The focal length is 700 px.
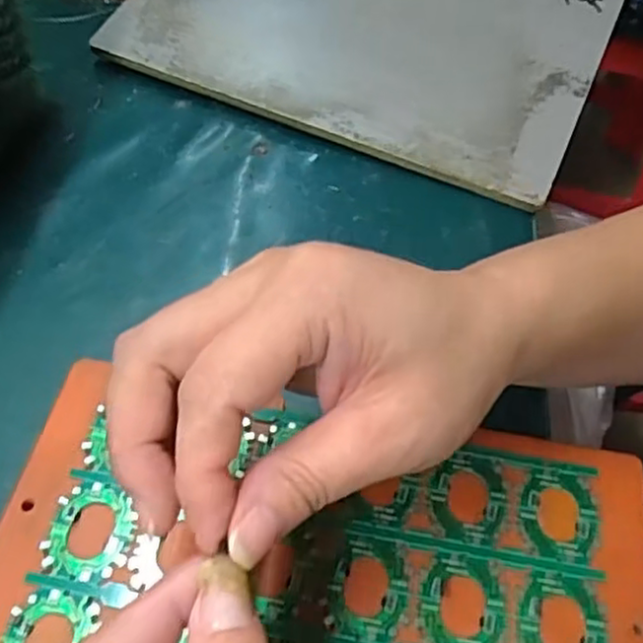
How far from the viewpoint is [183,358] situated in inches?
7.59

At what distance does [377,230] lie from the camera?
1.230 ft

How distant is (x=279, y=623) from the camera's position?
0.814 feet

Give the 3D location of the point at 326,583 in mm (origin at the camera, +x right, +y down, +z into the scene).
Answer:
(2, 92, 256)

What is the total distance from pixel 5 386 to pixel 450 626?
212mm

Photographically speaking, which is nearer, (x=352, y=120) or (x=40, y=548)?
(x=40, y=548)

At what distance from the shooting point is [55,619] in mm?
246

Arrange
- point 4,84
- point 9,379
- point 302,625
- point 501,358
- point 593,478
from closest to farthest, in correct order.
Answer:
point 501,358
point 302,625
point 593,478
point 9,379
point 4,84

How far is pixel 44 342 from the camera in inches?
12.92

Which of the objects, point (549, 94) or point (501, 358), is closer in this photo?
point (501, 358)

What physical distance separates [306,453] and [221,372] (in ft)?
0.115

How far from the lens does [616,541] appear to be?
0.269 m

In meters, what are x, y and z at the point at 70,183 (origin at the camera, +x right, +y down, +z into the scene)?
(-0.140, -0.077, 0.383)

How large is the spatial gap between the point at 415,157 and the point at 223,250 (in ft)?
0.401

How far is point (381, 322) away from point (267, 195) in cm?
21.2

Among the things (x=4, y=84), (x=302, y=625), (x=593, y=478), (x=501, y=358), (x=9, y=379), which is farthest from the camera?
(x=4, y=84)

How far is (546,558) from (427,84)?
27.9 centimetres

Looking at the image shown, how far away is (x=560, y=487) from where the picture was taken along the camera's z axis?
27.8 cm

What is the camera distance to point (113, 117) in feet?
1.374

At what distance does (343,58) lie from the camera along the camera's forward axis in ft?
1.392

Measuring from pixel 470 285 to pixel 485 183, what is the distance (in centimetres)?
17.6

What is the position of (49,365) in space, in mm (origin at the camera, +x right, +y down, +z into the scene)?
(-125, 20, 322)
